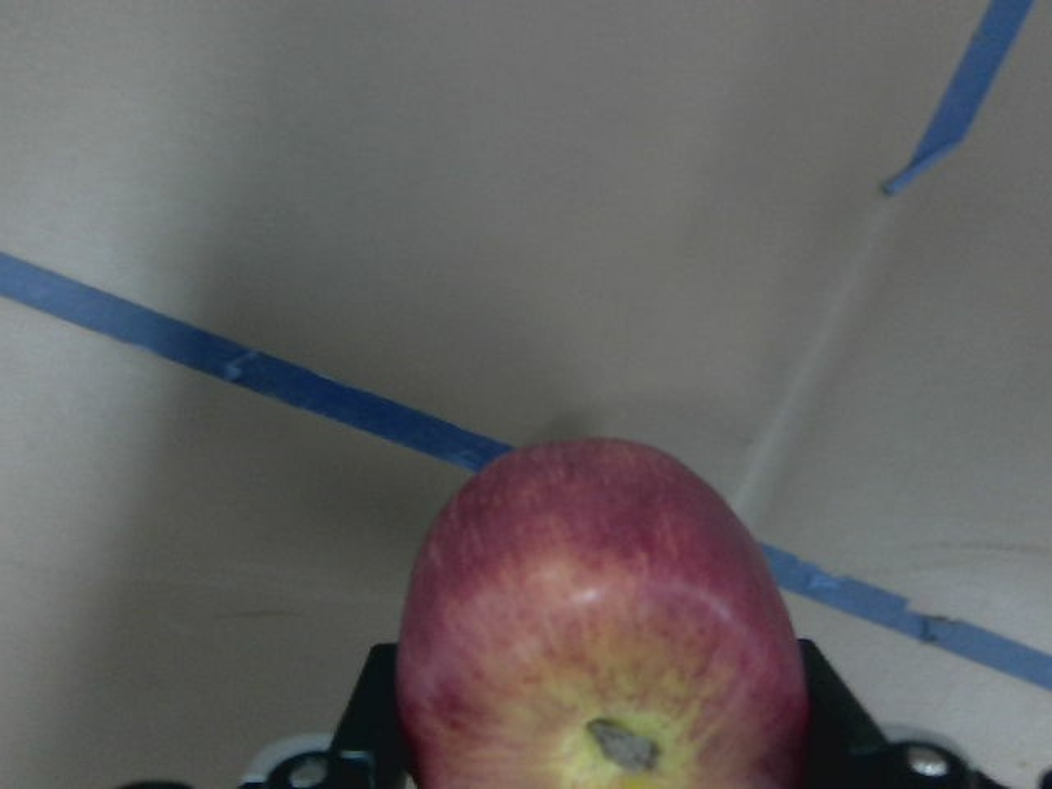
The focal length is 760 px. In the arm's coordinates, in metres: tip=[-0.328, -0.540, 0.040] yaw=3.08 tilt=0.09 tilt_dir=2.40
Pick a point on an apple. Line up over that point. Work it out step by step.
Apple: pixel (597, 640)
Where the gripper would land: (589, 670)
Error right in the image ≈ -0.004 m
Error up in the image ≈ 0.025 m
Image right, in the arm's axes = (cos(yaw), sin(yaw)) = (cos(3.08), sin(3.08)) = (-0.998, 0.062)
Image up, in the arm's axes = (-sin(yaw), cos(yaw)) = (-0.062, -0.998)
Move = error right × image right + error up × image up = -0.004 × (-0.998, 0.062) + 0.025 × (-0.062, -0.998) = (0.002, -0.025) m
Goal = tip + move = (-0.328, -0.540) + (0.002, -0.025) = (-0.326, -0.565) m
Distance to move = √(0.002² + (-0.025)²) = 0.025 m
Lined up already (within 0.02 m)? 0.025 ≥ 0.02, so no
